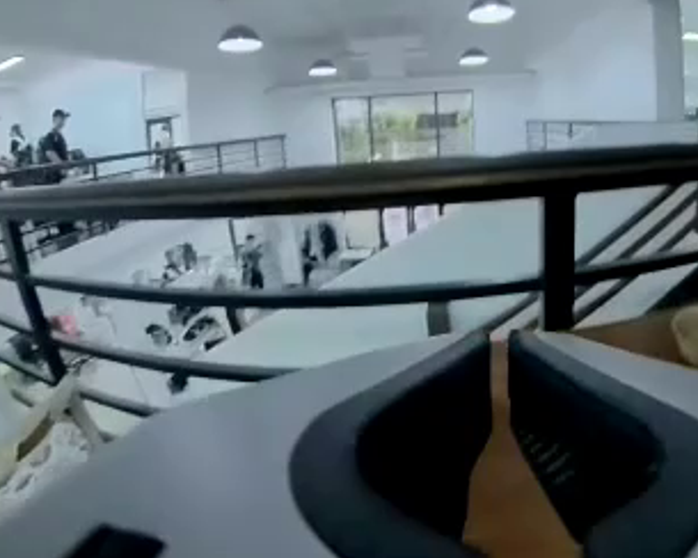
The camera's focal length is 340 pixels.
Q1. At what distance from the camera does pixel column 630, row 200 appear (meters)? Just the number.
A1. 1.68

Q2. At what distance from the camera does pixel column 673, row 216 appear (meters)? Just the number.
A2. 1.55

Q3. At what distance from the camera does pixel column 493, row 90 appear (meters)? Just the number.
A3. 4.88

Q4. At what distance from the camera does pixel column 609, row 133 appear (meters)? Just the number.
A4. 1.64

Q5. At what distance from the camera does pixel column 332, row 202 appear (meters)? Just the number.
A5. 0.60

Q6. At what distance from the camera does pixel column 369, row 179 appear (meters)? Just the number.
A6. 0.56

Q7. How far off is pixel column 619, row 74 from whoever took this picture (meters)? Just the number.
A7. 2.53

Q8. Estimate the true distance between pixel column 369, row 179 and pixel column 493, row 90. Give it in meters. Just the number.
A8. 5.69

